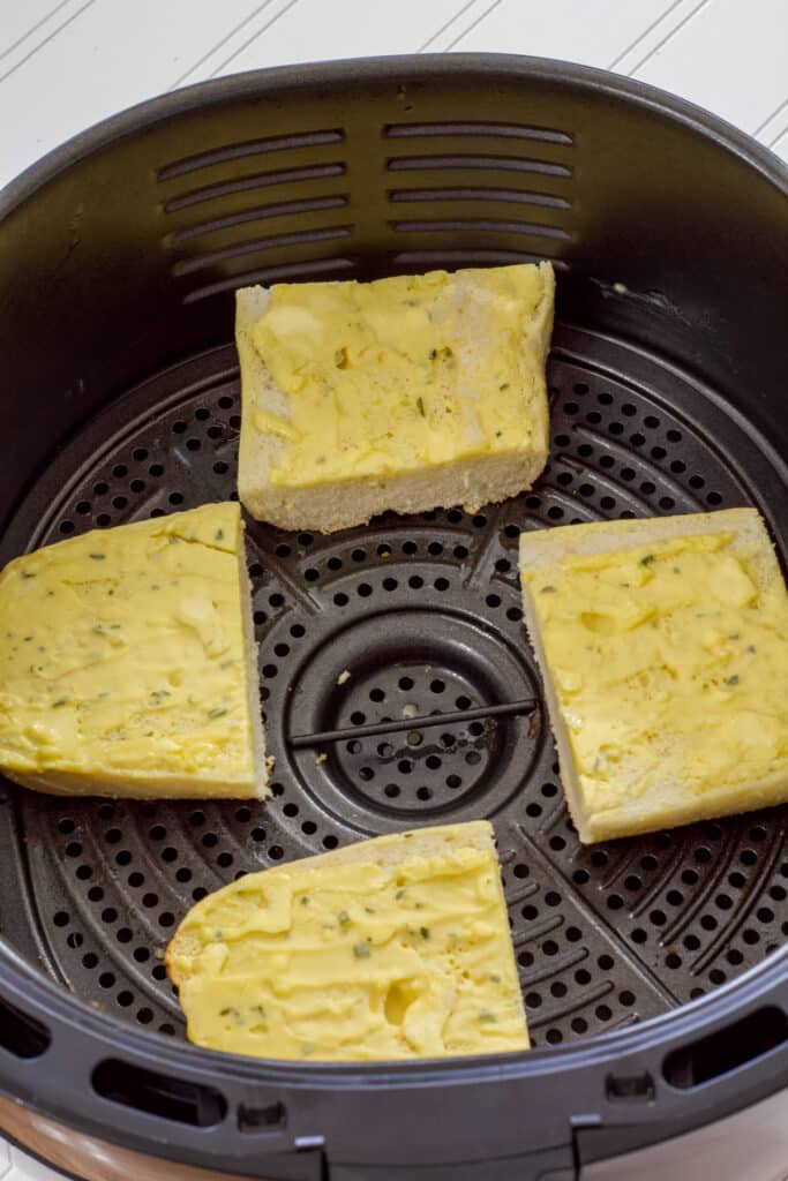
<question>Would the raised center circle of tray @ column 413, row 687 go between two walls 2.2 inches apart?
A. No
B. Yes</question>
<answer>A</answer>
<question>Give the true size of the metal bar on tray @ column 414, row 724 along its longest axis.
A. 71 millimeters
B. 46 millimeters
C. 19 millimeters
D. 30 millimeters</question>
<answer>A</answer>
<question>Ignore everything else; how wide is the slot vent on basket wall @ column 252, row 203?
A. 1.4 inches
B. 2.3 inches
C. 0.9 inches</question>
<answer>B</answer>
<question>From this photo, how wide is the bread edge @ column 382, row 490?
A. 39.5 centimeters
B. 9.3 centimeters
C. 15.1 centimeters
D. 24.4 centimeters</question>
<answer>B</answer>
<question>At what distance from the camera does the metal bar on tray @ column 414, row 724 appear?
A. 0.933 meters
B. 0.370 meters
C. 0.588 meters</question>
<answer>C</answer>
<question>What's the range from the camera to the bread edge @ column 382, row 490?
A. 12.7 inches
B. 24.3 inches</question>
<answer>B</answer>
